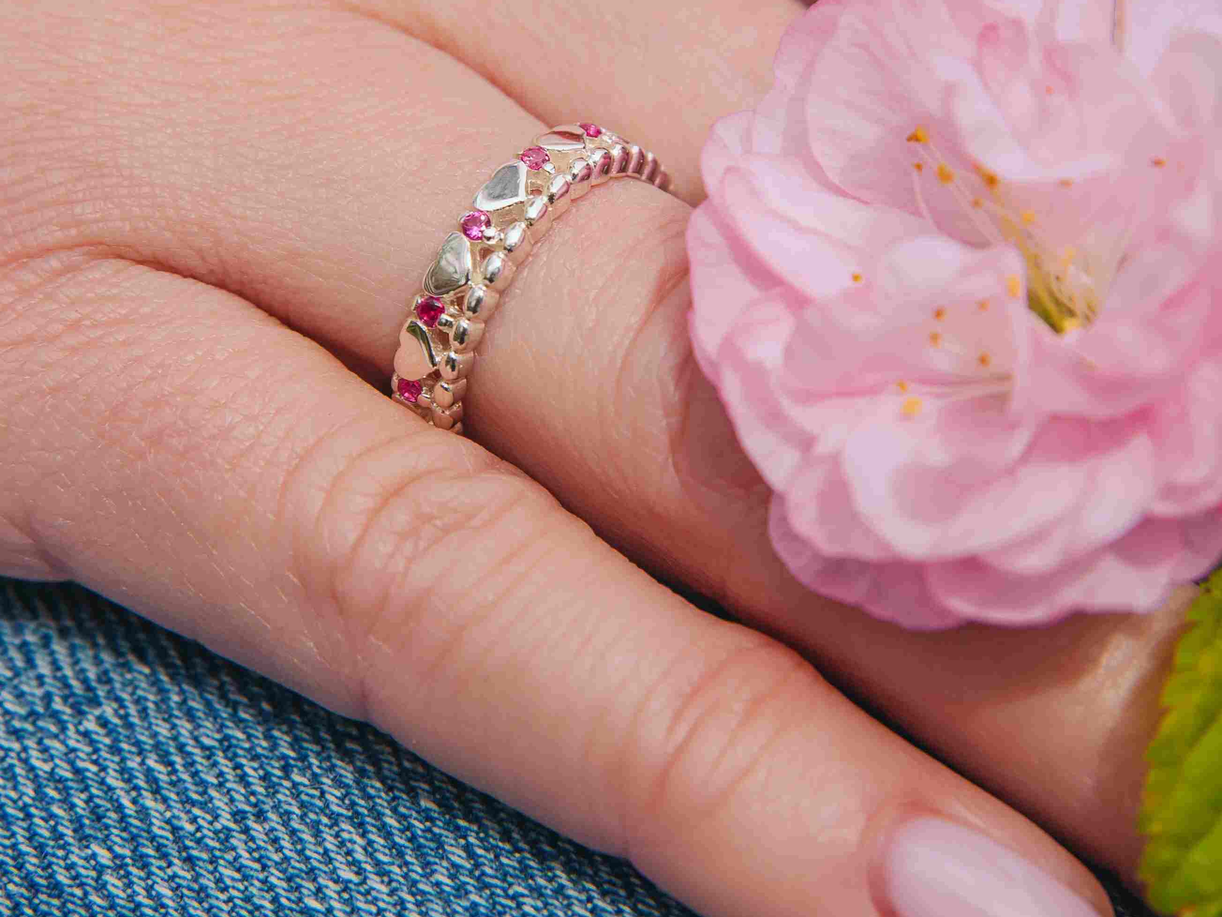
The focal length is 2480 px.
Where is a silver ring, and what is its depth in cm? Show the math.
Location: (499, 258)
Edge pixels: (397, 396), (597, 123)
Size in the image = √((597 - 397)² + (396 - 123)²) = 338 px
Real size ≈ 1.9 cm
Depth = focal length · real size / size in the image = 2480 · 1.9 / 338 = 13.9 cm
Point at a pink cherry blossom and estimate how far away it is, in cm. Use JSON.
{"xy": [1031, 272], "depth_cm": 11.7}
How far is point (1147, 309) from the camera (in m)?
0.109
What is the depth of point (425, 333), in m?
0.142
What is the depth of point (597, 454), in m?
0.140
